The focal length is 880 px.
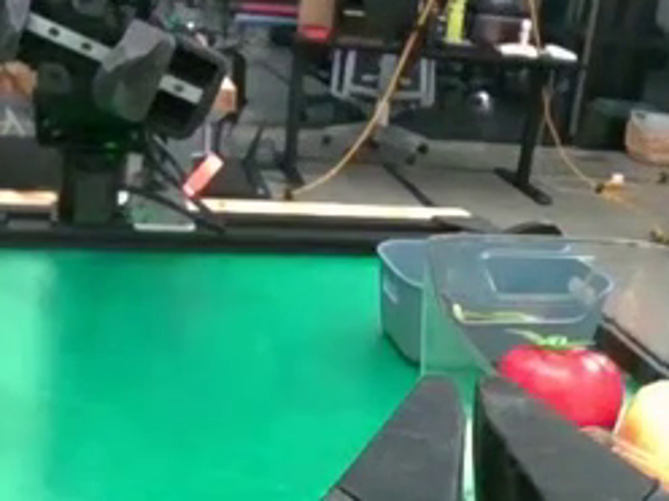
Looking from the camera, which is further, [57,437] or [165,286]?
[165,286]

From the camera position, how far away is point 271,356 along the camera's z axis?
0.57 meters

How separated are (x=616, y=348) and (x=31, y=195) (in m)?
0.55

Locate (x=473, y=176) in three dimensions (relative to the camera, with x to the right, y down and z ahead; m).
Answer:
(0.693, -0.365, 4.318)

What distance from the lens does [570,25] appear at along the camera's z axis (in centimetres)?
453.8

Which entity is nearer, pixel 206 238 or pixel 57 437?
pixel 57 437

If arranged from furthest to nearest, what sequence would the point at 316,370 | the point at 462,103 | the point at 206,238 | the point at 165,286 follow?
1. the point at 462,103
2. the point at 206,238
3. the point at 165,286
4. the point at 316,370

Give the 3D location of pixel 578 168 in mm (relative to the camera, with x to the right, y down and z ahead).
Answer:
(1356, -454, 4789)

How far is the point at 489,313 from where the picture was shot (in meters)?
0.57

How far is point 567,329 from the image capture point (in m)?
0.58

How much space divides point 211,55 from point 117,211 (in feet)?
0.71

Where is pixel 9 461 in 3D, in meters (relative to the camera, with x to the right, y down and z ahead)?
(-0.155, 0.102, 0.431)

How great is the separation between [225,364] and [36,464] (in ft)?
0.48

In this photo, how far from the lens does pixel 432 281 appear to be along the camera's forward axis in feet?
1.83

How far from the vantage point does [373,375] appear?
555 mm

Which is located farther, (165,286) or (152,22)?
(165,286)

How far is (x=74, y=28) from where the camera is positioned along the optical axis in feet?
1.81

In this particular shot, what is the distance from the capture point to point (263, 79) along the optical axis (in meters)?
3.75

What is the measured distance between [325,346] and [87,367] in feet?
0.50

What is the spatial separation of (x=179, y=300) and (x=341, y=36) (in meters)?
3.02

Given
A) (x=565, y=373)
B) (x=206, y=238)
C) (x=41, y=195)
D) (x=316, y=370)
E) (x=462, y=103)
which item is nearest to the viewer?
(x=565, y=373)

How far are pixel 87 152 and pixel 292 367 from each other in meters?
0.28

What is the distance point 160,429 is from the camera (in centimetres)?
46.9
